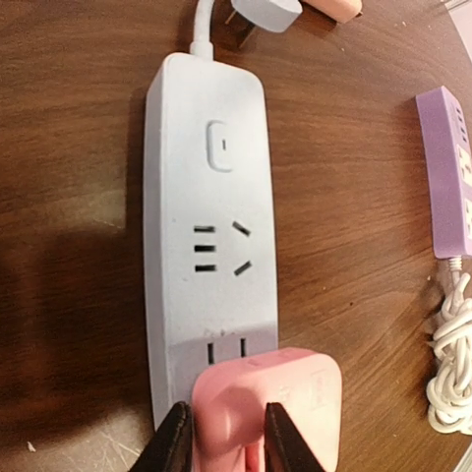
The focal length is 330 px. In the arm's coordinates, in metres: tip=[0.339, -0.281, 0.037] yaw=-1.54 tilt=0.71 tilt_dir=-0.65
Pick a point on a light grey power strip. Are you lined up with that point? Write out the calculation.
Light grey power strip: at (210, 246)
Spot straight below the gripper: (227, 417)
Error right in the image: about -0.001 m
Error up in the image: about 0.054 m
Image right, in the arm's axes = (cos(yaw), sin(yaw)) = (cos(-1.54), sin(-1.54)) = (0.031, -1.000)
Image up, in the arm's axes = (-sin(yaw), cos(yaw)) = (1.000, 0.031)
Move = error right * image right + error up * image up = -0.001 * (0.031, -1.000) + 0.054 * (1.000, 0.031) = (0.054, 0.003) m
Target = tip + move = (0.339, -0.281) + (0.054, 0.003) = (0.393, -0.278) m
Distance to move = sqrt(0.054^2 + 0.003^2) = 0.054 m
Lined up (within 0.02 m)? 0.054 >= 0.02, so no
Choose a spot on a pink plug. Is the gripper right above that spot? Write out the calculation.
Pink plug: at (294, 388)
Spot straight below the gripper: (227, 417)
Error right in the image: about 0.021 m
Error up in the image: about 0.006 m
Image right, in the arm's axes = (cos(yaw), sin(yaw)) = (cos(-1.54), sin(-1.54)) = (0.031, -1.000)
Image up, in the arm's axes = (-sin(yaw), cos(yaw)) = (1.000, 0.031)
Move = error right * image right + error up * image up = 0.021 * (0.031, -1.000) + 0.006 * (1.000, 0.031) = (0.007, -0.021) m
Target = tip + move = (0.339, -0.281) + (0.007, -0.021) = (0.346, -0.302) m
Distance to move = sqrt(0.007^2 + (-0.021)^2) = 0.022 m
Lined up (within 0.02 m)? 0.022 >= 0.02, so no
